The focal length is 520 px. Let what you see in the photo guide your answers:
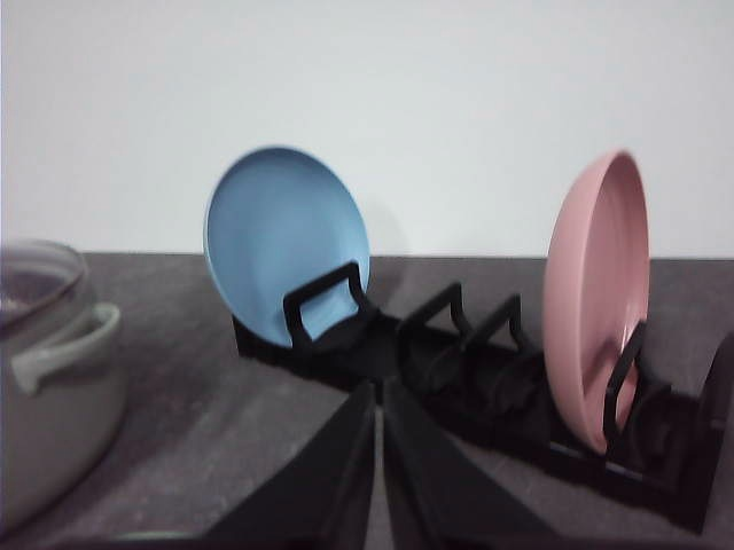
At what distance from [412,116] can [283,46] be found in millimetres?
193

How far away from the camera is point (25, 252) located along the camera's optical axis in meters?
0.436

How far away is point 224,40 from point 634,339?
0.626 meters

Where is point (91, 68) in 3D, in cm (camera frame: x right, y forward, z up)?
(-41.5, 75.6, 29.8)

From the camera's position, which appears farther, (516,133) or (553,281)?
(516,133)

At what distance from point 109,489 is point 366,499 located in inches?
13.30

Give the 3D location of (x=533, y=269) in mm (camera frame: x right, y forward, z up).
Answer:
(207, 687, 5)

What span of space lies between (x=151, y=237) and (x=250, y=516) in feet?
2.802

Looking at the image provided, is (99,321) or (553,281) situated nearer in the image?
(553,281)

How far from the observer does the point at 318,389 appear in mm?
464

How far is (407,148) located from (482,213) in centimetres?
13.7

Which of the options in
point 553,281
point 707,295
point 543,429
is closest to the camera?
point 553,281

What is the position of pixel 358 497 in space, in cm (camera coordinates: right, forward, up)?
(-0.3, 9.0, -3.9)

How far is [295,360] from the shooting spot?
0.482m

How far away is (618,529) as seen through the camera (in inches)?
12.31

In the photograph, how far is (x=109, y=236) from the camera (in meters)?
0.861

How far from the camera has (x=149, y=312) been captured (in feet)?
2.091

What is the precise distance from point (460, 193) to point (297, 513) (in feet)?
2.200

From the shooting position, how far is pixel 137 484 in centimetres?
36.8

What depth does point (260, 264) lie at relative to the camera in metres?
0.502

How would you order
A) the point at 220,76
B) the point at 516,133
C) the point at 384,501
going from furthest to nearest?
the point at 220,76 → the point at 516,133 → the point at 384,501

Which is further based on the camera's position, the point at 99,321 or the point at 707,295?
the point at 707,295

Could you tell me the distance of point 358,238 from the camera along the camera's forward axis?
574 mm
